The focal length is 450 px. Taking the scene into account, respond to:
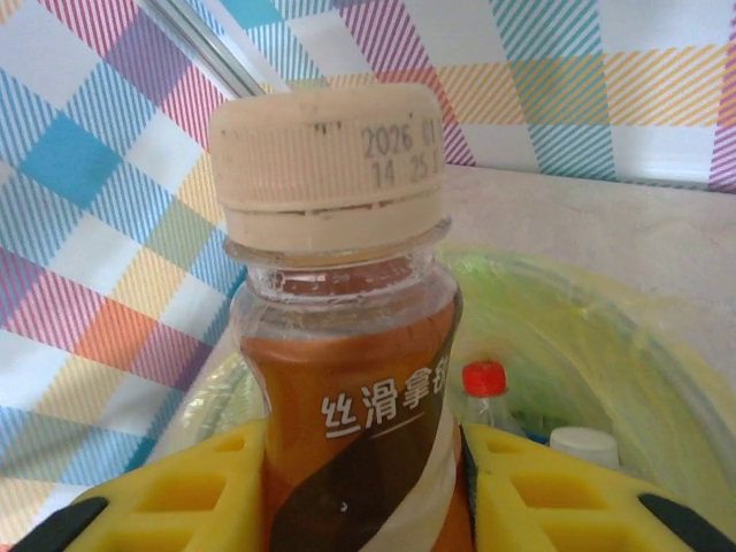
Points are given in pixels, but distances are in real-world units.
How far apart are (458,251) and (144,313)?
0.59 metres

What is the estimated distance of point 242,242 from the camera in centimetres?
6.8

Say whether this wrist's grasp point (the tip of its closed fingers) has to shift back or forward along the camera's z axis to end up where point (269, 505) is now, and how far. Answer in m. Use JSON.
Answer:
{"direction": "back", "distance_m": 0.020}

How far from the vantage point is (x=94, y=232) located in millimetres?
603

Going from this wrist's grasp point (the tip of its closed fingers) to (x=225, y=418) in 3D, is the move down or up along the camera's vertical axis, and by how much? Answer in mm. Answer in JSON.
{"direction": "down", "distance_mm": 49}

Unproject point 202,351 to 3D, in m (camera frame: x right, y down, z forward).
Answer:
(-0.275, 0.127, 0.776)

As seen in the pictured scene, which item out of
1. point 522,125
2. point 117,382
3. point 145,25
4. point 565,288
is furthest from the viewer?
point 117,382

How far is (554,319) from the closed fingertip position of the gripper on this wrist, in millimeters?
163

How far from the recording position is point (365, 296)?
0.07 meters

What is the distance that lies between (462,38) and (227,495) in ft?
1.58

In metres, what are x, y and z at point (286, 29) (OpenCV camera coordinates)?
(-0.095, -0.310, 0.560)

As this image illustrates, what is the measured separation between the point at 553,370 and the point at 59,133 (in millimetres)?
605

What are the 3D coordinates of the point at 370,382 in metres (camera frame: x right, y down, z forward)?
(0.001, 0.015, 0.064)

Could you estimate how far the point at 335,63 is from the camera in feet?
1.89

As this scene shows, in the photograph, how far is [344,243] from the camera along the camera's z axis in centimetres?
6.4

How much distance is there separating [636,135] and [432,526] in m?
0.50

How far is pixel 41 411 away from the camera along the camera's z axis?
602mm

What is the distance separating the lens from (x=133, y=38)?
0.59 m

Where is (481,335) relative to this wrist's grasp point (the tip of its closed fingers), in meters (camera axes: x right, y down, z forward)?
(0.075, 0.002, 0.197)

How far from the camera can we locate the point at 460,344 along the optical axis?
1.022ft

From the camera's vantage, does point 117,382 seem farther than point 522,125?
Yes

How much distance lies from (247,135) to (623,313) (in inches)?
6.68

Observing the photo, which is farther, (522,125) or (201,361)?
(201,361)

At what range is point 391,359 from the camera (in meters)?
0.06

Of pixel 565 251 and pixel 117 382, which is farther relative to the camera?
pixel 117 382

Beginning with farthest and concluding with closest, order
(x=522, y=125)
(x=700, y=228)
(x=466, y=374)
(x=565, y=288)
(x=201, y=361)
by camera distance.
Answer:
(x=201, y=361), (x=522, y=125), (x=700, y=228), (x=466, y=374), (x=565, y=288)

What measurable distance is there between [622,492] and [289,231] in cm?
5.9
